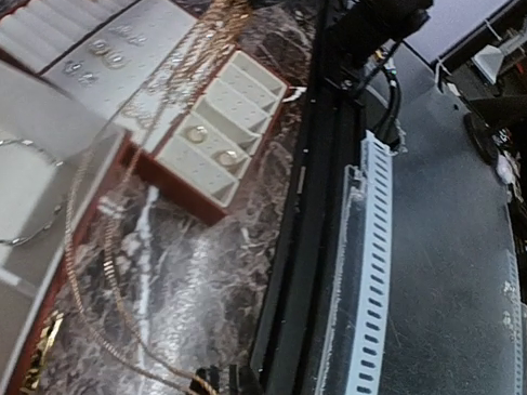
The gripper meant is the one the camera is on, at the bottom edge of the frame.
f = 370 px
Before approaching the box at (50, 36), how far must I move horizontally and vertically to be lined up (inches)? 4.7 to the left; 3.5 up
Along the tool's pointing axis, how far past the tip is the box at (50, 36) (inches)? 7.4
